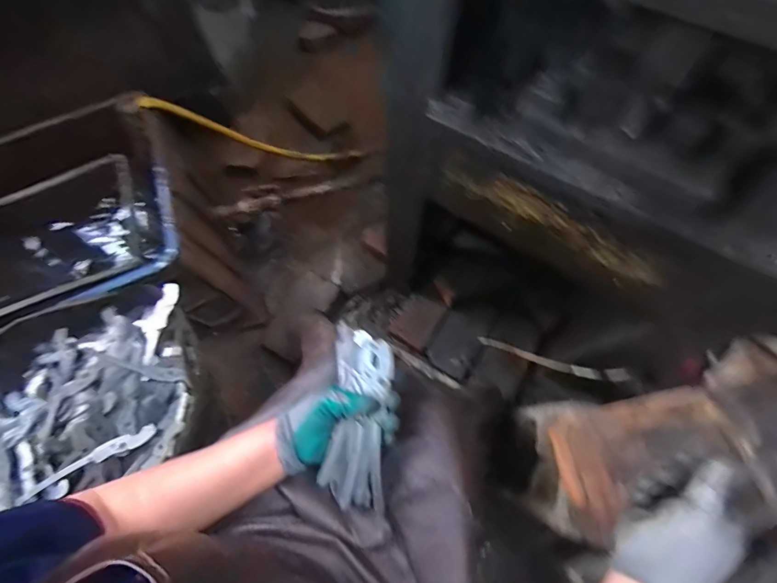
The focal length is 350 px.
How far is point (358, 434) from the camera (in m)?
0.382
